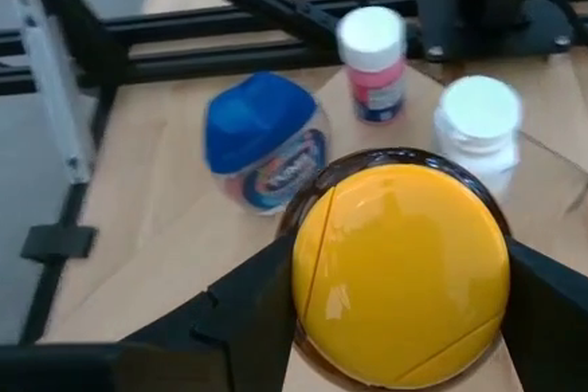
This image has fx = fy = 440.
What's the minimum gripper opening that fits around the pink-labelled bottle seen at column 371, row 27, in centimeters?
The pink-labelled bottle seen at column 371, row 27 has a width of 3.8cm.

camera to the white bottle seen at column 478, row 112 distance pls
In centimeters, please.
Relative to the camera, the white bottle seen at column 478, row 112 sits at a depth of 21.5cm.

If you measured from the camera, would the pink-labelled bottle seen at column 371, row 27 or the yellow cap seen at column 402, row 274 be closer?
From the camera's viewpoint, the closer of the pink-labelled bottle seen at column 371, row 27 and the yellow cap seen at column 402, row 274 is the yellow cap.

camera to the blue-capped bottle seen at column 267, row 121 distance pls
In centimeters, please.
The blue-capped bottle seen at column 267, row 121 sits 22.9cm from the camera.

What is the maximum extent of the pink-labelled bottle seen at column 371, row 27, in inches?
The span of the pink-labelled bottle seen at column 371, row 27 along its longest direction is 3.0in.

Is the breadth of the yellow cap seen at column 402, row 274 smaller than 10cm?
Yes

